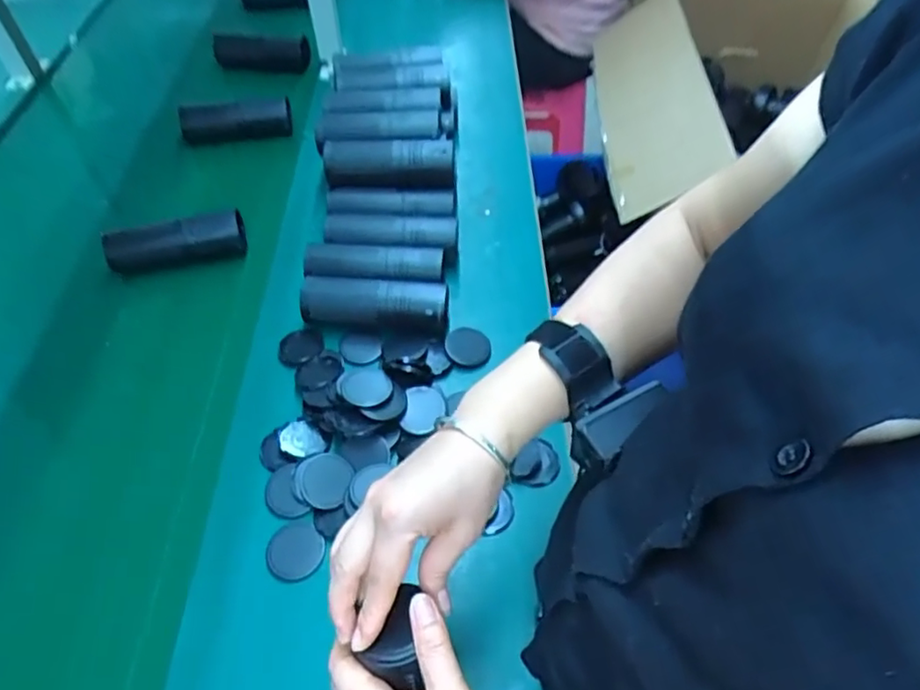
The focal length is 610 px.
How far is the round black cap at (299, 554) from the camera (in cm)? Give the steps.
Edge pixels: (296, 520), (295, 582)
Real size ≈ 5.5 cm
Size in the image = √((296 − 295)² + (582 − 520)²) = 62 px
Depth = focal length × real size / size in the image = 610 × 5.5 / 62 = 54.1 cm
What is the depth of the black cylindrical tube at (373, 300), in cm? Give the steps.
Edge pixels: (299, 300), (447, 307)
Real size ≈ 16.9 cm
Size in the image = √((447 − 299)² + (307 − 300)²) = 148 px
Depth = focal length × real size / size in the image = 610 × 16.9 / 148 = 69.7 cm
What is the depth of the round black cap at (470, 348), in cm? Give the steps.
Edge pixels: (444, 347), (491, 347)
Real size ≈ 5.2 cm
Size in the image = 491 − 444 = 47 px
Depth = focal length × real size / size in the image = 610 × 5.2 / 47 = 67.5 cm
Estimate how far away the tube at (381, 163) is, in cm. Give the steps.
Edge pixels: (323, 166), (454, 163)
Real size ≈ 16.5 cm
Size in the image = √((454 − 323)² + (166 − 163)²) = 131 px
Depth = focal length × real size / size in the image = 610 × 16.5 / 131 = 76.8 cm
